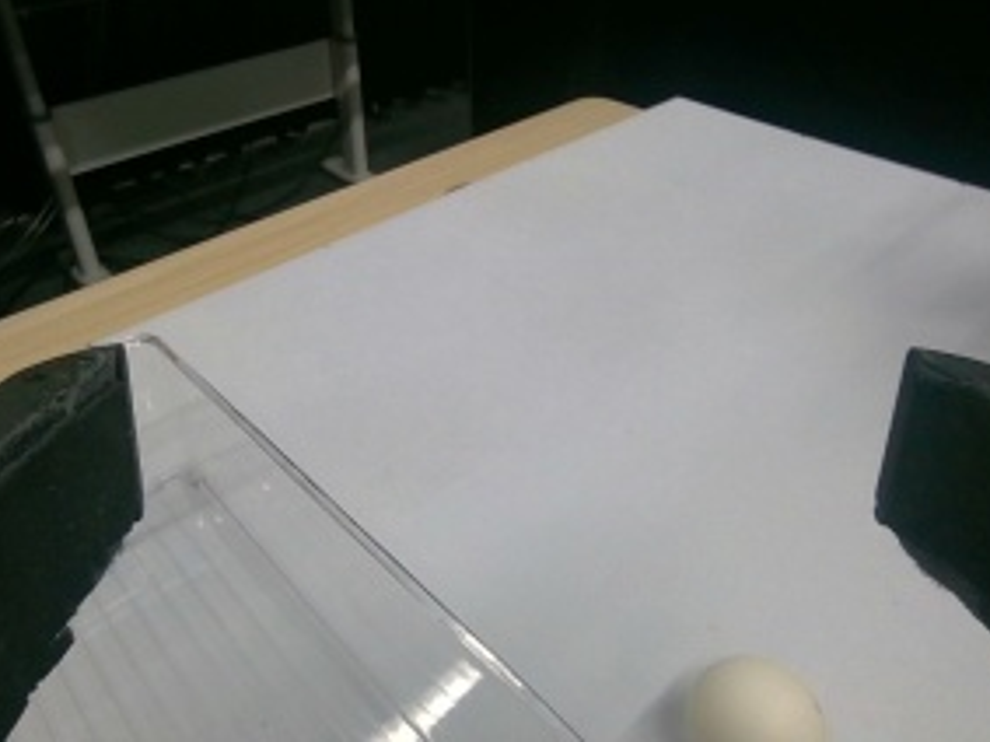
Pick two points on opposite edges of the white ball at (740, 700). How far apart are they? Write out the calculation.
Physical span ≈ 3.6 cm
Endpoints: (690, 700), (816, 700)
Apparent span = 816 - 690 = 126 px
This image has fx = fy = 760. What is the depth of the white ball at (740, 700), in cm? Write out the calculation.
Depth = focal length × physical span / apparent span = 760 × 3.6 / 126 = 21.7 cm
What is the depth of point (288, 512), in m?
0.331
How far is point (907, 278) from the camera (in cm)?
46.8
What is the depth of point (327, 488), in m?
0.343
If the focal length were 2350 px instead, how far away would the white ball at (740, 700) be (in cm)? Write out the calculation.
Depth = focal length × physical span / apparent span = 2350 × 3.6 / 126 = 67.1 cm
